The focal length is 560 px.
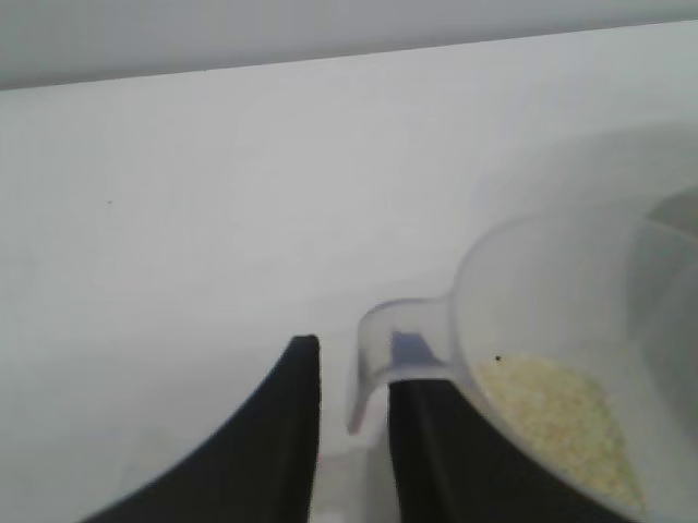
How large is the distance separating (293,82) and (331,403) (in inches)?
8.59

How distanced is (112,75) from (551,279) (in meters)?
0.280

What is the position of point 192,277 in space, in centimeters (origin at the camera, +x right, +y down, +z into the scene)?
(-6.4, 1.2, 22.0)

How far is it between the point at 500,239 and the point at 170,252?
0.454ft

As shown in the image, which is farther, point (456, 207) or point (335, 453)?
point (456, 207)

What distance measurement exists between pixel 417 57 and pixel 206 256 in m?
0.218

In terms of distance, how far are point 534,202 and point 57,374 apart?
8.20 inches

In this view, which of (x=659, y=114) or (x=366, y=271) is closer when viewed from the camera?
(x=366, y=271)

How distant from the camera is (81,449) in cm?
16.8

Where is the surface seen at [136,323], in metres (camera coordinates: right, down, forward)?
(-0.079, 0.027, 0.203)

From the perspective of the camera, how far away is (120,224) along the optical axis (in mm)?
240

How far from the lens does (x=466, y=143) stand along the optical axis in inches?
11.80

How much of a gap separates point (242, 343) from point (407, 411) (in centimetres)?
11.4

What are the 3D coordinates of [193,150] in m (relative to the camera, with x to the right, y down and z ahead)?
(-0.081, -0.048, 0.282)

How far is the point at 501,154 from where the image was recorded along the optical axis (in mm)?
294

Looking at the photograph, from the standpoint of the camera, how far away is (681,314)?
0.216 m

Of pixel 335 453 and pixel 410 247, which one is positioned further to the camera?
pixel 410 247

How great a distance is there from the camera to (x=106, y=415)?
176 millimetres

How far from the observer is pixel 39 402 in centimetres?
17.8

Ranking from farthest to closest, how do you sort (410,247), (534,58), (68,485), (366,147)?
(534,58)
(366,147)
(410,247)
(68,485)

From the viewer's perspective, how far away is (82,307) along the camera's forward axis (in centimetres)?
20.6

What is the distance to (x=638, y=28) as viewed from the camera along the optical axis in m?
0.422

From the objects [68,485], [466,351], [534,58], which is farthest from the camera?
[534,58]
